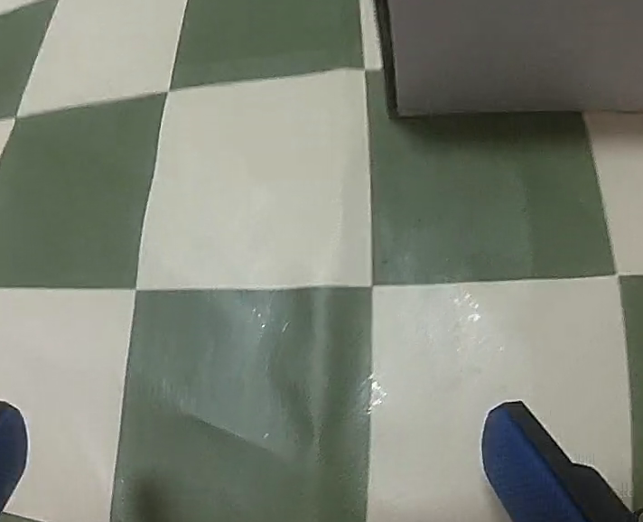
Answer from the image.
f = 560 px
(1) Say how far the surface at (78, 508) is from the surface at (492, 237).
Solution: Roughly 15.4 centimetres.
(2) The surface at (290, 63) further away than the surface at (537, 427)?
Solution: Yep.
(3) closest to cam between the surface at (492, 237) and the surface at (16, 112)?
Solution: The surface at (492, 237).
